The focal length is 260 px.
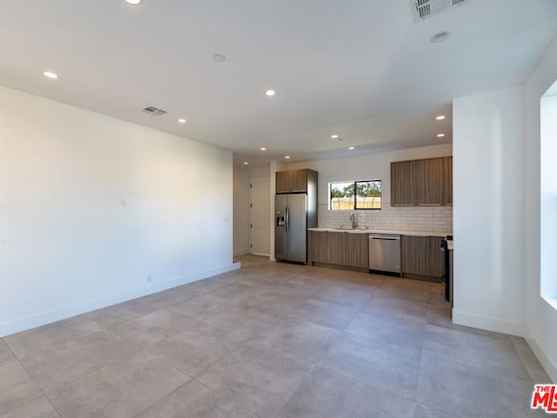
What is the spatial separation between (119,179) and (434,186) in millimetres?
5886

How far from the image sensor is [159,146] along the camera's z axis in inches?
174

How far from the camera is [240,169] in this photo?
8271 millimetres

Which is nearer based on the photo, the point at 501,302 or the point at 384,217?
the point at 501,302

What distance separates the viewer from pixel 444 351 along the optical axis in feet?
8.65

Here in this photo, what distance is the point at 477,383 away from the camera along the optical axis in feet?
7.10

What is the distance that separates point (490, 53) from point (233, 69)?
2319 mm

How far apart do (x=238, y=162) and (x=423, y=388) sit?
21.5 ft

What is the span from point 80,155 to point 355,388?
418 centimetres

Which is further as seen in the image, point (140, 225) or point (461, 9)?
point (140, 225)

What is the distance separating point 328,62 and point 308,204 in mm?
4480

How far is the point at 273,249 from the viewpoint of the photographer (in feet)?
23.7

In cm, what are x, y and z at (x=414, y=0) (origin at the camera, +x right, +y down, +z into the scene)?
(88, -136, 173)

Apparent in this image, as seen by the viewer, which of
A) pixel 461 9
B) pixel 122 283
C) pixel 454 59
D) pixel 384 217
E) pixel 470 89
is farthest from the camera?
pixel 384 217

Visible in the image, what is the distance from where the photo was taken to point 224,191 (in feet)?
19.1

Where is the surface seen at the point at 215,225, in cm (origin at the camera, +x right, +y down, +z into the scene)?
(-140, 37, 559)

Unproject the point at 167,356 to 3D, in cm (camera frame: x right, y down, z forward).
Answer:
(-107, 142, 241)

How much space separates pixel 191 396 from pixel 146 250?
2897 millimetres

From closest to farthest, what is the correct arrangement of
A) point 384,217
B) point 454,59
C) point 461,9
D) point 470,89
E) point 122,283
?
1. point 461,9
2. point 454,59
3. point 470,89
4. point 122,283
5. point 384,217

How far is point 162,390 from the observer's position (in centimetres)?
196

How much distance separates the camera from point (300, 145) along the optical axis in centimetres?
554

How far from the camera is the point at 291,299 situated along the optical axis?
13.3 feet

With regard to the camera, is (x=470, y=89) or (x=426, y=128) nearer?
(x=470, y=89)
